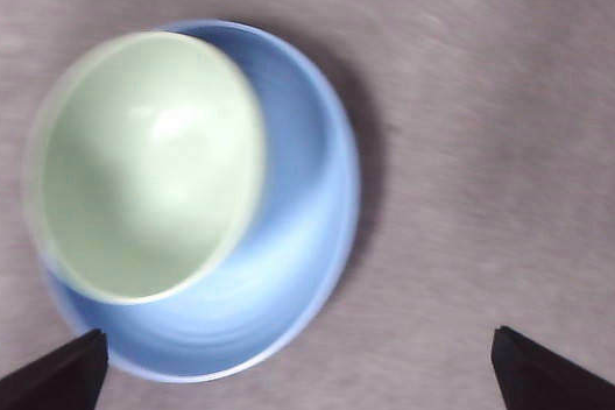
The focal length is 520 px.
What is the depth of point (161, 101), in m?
0.320
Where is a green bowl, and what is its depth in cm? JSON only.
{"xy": [146, 162], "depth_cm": 32.7}
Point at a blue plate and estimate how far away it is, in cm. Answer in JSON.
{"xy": [211, 331], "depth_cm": 30.1}
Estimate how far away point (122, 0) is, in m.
0.350
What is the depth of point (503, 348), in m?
0.116
